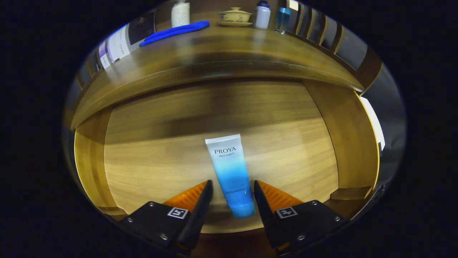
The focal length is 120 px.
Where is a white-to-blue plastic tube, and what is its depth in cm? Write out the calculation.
Position in the image: (230, 172)
Opposite edges: (217, 180), (248, 173)
Span in pixels = √((248 - 217)² + (180 - 173)²) = 32 px
Physical span ≈ 4.0 cm
Distance = focal length · physical span / span in pixels = 120 · 4.0 / 32 = 15.0 cm
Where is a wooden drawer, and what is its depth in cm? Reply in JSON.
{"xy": [150, 161], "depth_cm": 15.9}
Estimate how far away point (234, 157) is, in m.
0.14
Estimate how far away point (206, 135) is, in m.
0.18
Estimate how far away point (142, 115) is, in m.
0.19
